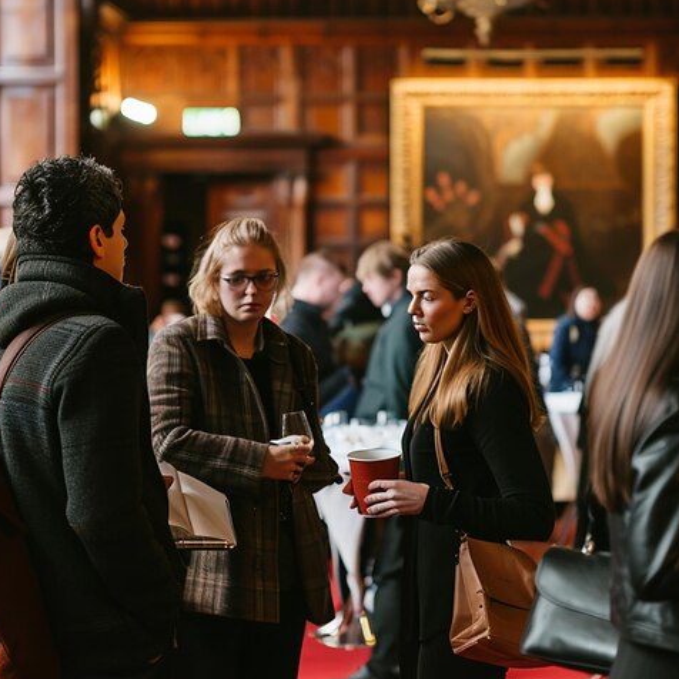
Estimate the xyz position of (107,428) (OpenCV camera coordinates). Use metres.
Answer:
(-0.41, 0.16, 2.21)

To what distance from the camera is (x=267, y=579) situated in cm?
289

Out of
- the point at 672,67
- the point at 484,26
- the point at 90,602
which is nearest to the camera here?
the point at 90,602

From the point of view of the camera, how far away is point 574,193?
12333 mm

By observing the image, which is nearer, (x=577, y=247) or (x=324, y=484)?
(x=324, y=484)

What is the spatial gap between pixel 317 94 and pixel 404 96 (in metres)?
0.87

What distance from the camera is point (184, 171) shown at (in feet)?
40.1

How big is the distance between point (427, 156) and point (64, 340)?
10314 millimetres

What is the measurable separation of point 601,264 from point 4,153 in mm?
5815

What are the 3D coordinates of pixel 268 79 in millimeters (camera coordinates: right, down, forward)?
(-708, -2612, 12327)

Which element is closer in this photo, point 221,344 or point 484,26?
point 221,344

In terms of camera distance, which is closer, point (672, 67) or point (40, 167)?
point (40, 167)

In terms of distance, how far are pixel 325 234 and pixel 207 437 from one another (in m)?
9.58

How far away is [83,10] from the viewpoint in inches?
425

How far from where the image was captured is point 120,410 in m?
2.23

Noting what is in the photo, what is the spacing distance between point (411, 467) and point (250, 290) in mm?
585

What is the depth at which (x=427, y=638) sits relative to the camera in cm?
287

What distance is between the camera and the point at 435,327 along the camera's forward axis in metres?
2.91

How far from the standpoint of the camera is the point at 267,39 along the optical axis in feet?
40.3

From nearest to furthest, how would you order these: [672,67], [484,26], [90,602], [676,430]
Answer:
[676,430] → [90,602] → [484,26] → [672,67]

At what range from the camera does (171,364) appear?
297cm

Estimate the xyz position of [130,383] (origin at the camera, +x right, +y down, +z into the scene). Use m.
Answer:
(-0.38, 0.08, 2.26)

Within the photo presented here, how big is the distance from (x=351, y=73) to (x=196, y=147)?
1.73 m
